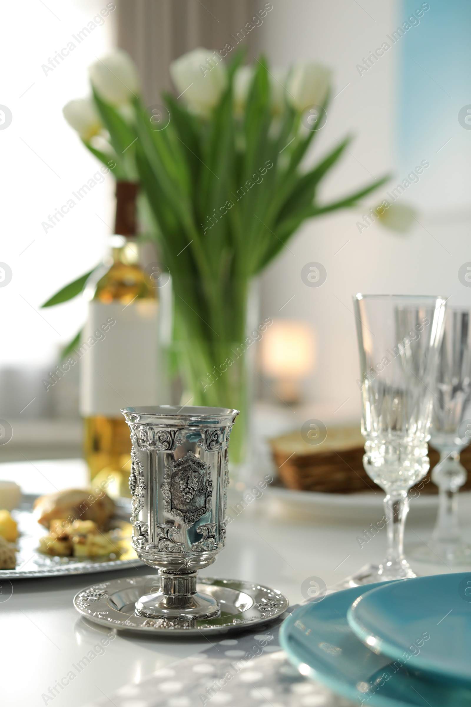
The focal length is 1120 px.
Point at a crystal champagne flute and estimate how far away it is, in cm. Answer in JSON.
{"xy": [397, 406], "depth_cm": 80.2}
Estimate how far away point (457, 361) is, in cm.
91.5
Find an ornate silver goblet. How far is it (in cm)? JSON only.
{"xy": [179, 500], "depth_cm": 69.8}
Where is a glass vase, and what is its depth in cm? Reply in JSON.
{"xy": [224, 367], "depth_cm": 110.0}
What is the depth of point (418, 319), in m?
0.794
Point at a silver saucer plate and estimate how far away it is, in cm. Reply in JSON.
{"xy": [224, 591], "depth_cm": 74.1}
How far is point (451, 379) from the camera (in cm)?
91.9
